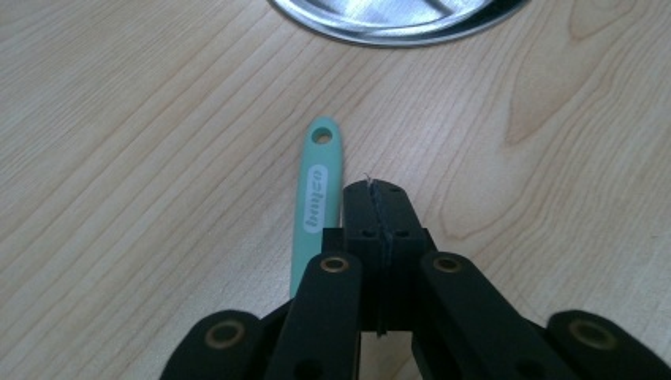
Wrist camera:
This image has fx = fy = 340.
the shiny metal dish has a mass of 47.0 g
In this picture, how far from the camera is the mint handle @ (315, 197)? Roughly 12.1 cm.
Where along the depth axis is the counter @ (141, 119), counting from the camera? Roughly 14.6 cm.
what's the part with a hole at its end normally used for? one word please holding
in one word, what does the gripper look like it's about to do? grasping
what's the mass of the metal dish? 47.0 g
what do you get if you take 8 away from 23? it's 15
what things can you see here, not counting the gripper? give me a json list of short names ["teal handle", "shiny metal dish", "wooden table"]
